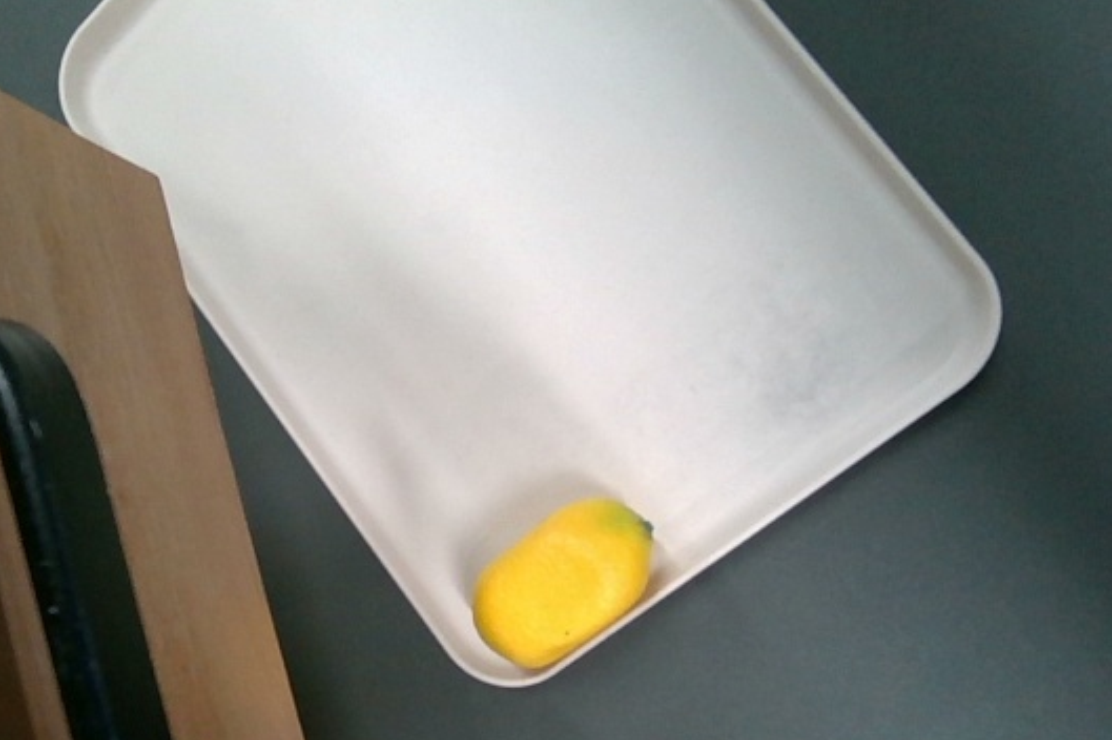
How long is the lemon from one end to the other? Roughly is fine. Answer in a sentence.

The estimate for the length of the lemon is 0.08 m.

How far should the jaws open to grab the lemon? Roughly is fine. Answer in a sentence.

The estimated width of the lemon is 0.05 m.

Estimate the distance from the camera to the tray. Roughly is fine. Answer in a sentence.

In this image, the depth of the tray is roughly 0.35 m.

